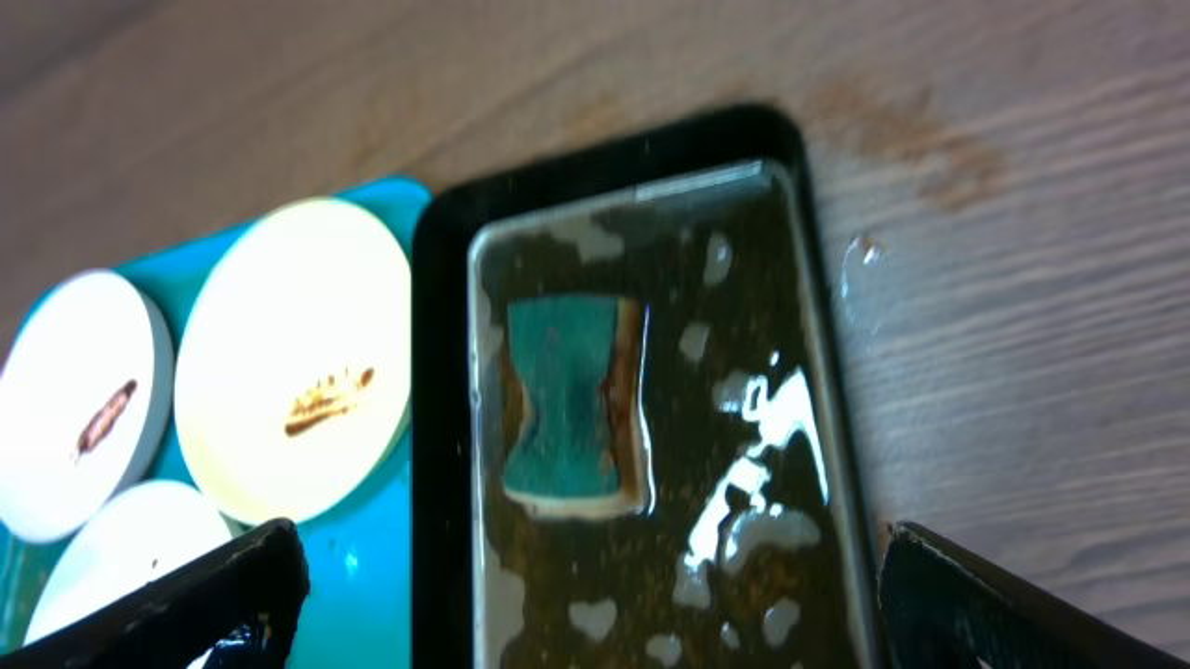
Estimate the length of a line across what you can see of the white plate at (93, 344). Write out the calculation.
Physical size ≈ 17.5 cm
Edge pixels: (86, 272), (86, 519)
Size in the image = 519 − 272 = 247 px
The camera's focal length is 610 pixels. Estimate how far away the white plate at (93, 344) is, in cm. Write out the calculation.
Distance from the camera = focal length × physical size ÷ size in the image = 610 × 17.5 ÷ 247 = 43.2 cm
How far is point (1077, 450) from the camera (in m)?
0.21
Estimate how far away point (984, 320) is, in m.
0.23
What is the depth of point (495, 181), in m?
0.29
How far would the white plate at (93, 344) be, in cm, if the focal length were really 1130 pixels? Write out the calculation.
Distance from the camera = focal length × physical size ÷ size in the image = 1130 × 17.5 ÷ 247 = 80.1 cm
